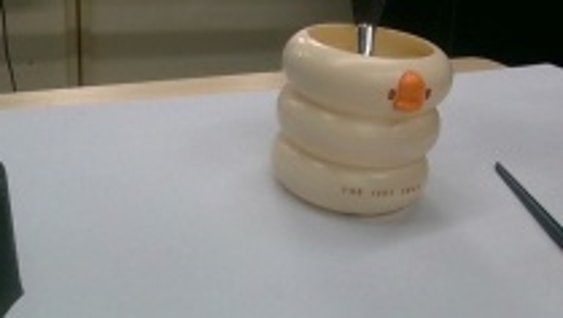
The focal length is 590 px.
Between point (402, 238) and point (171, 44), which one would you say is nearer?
point (402, 238)

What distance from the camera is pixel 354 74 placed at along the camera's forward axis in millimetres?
318

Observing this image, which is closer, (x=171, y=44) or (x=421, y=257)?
(x=421, y=257)

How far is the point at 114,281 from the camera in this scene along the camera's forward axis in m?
0.277

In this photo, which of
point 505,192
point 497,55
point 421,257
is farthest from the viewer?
point 497,55

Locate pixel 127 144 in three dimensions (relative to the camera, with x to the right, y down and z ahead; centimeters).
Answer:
(-11.0, -1.1, 40.9)

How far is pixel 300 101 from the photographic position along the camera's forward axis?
0.346m

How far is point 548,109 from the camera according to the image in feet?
1.918

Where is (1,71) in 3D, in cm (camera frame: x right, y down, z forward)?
(-70.8, -22.1, 141.1)

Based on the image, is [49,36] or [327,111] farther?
[49,36]

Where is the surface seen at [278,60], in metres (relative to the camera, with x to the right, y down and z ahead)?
(-0.013, -0.322, 1.908)

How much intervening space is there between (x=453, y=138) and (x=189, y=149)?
0.220 m

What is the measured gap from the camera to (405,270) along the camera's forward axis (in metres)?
0.315

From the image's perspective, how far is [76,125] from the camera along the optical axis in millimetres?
426

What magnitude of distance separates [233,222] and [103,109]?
0.184 meters

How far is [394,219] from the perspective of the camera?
0.362 metres

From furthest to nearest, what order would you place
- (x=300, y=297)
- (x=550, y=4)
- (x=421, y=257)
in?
1. (x=550, y=4)
2. (x=421, y=257)
3. (x=300, y=297)

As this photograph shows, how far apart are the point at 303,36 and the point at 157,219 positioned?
0.136 metres

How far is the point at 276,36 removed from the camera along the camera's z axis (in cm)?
186.3

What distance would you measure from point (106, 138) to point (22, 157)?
61mm

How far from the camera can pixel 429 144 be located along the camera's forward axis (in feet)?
1.166

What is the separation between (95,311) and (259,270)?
0.276 feet
